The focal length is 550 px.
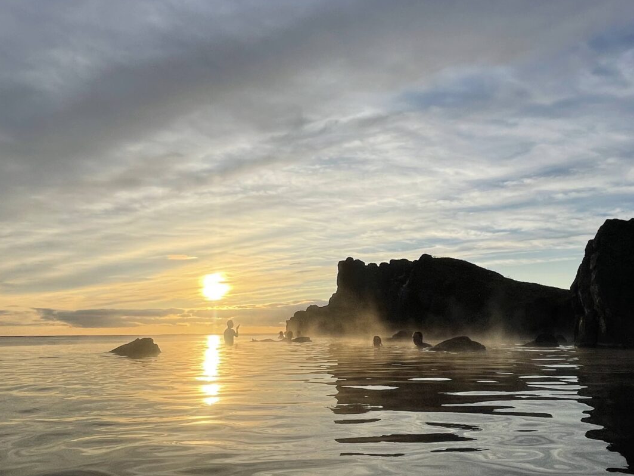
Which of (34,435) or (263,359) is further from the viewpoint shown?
(263,359)

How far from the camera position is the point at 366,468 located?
520 centimetres

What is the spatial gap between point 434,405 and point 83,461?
5.92 m

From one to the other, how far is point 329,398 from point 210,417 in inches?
118

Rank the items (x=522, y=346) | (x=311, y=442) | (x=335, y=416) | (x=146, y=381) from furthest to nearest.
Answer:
(x=522, y=346) → (x=146, y=381) → (x=335, y=416) → (x=311, y=442)

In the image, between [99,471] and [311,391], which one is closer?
[99,471]

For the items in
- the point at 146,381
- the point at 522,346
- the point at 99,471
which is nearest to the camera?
the point at 99,471

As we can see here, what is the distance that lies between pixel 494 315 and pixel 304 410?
7286 cm

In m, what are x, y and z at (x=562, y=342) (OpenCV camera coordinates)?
(26.76, 11.52, 57.58)

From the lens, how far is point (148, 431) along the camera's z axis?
24.8 feet

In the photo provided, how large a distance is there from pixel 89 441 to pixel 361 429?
337 centimetres

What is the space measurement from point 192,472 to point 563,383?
1090cm

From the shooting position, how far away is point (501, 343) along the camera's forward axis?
52.8m

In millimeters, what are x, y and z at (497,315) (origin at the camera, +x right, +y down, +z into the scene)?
(26002, 11210, 76482)

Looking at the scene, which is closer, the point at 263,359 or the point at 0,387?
the point at 0,387

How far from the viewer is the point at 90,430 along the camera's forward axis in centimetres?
776

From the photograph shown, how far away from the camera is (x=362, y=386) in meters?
13.4

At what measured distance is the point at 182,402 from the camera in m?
10.8

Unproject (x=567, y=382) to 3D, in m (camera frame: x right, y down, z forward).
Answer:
(6.35, 3.68, 13.37)

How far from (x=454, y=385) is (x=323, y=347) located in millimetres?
34201

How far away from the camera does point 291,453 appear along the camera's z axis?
6.04m

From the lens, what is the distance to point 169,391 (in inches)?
518

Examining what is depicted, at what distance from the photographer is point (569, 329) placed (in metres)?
67.4
